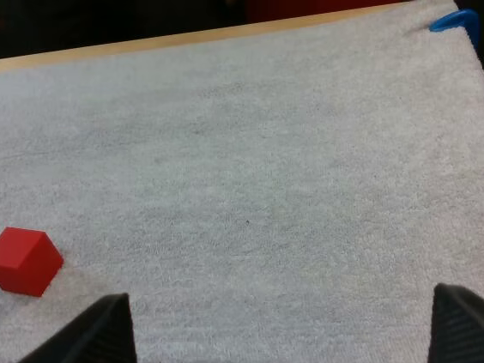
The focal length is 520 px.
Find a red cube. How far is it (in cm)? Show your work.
Pixel: (21, 259)
Edge pixels: (1, 289), (45, 234)
Span in pixels = sqrt((45 - 1)^2 + (289 - 234)^2) = 70 px
True span ≈ 6.1 cm
Distance from the camera = focal length * true span / span in pixels = 520 * 6.1 / 70 = 45.3 cm
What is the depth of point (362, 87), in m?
0.57
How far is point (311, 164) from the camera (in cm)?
49.6
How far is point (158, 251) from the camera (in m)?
0.45
